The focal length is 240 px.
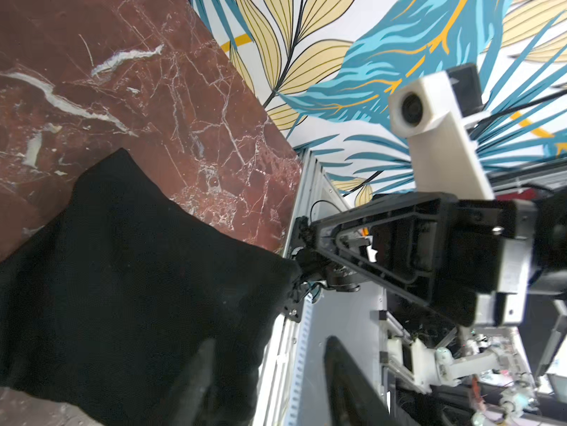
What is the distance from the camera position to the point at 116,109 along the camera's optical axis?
275mm

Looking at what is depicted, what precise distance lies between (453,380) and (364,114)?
3.064 feet

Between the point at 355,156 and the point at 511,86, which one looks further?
the point at 355,156

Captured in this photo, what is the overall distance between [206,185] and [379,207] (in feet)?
0.914

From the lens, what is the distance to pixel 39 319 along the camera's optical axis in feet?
0.581

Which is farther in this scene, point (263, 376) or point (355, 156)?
point (355, 156)

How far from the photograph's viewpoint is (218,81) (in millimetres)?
429

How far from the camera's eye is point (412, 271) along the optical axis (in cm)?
15.4

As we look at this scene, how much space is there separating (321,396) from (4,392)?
0.478 metres

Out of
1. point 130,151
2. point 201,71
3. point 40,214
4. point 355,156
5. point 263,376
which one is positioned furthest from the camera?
point 355,156

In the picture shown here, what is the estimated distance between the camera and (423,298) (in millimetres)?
152

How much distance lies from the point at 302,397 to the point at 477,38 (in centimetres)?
65.8

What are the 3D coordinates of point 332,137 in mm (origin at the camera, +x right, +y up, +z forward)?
(124, 182, 626)

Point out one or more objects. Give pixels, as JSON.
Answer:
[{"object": "pouch", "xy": [113, 277]}]

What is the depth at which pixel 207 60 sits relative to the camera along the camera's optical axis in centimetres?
41.6

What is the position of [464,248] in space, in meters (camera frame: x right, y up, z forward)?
(0.106, -0.019, 0.147)

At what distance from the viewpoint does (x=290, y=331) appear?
446mm

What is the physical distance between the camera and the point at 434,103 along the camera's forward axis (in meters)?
0.155
